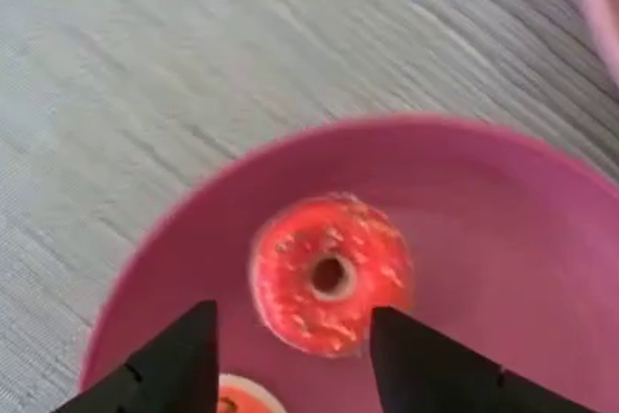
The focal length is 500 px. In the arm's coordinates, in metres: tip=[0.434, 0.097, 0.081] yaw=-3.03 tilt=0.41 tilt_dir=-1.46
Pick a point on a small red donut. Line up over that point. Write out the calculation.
Small red donut: pixel (330, 271)
Where the gripper would land: (288, 306)
Error right in the picture: about 0.014 m
Error up in the picture: about 0.011 m
Picture right, in the arm's axes = (cos(yaw), sin(yaw)) = (cos(-3.03), sin(-3.03)) = (-0.994, -0.111)
Picture up, in the arm's axes = (-sin(yaw), cos(yaw)) = (0.111, -0.994)
Move = error right * picture right + error up * picture up = 0.014 * (-0.994, -0.111) + 0.011 * (0.111, -0.994) = (-0.013, -0.012) m
New position = tip + move = (0.434, 0.097) + (-0.013, -0.012) = (0.421, 0.085) m
Distance to move = sqrt((-0.013)^2 + (-0.012)^2) = 0.018 m
Lined up before the move (within 0.02 m)? 0.018 < 0.02, so yes
